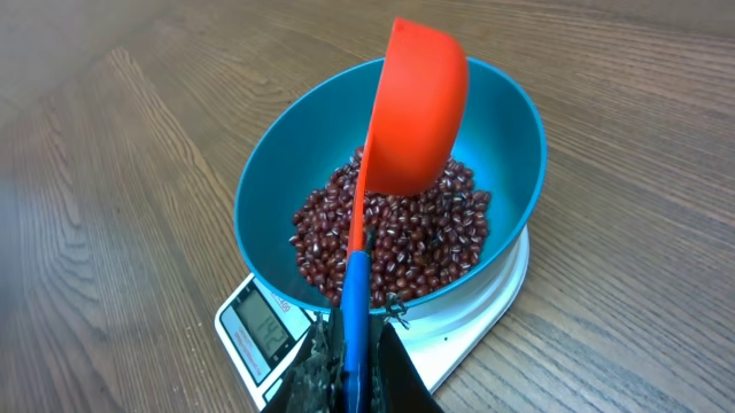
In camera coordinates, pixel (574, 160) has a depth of twenty-seven centimetres.
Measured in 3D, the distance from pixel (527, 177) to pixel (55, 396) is forty centimetres.
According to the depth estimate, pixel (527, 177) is eighteen centimetres from the camera.
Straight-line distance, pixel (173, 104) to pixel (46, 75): forty centimetres.
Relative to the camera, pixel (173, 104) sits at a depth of fifty-three centimetres.
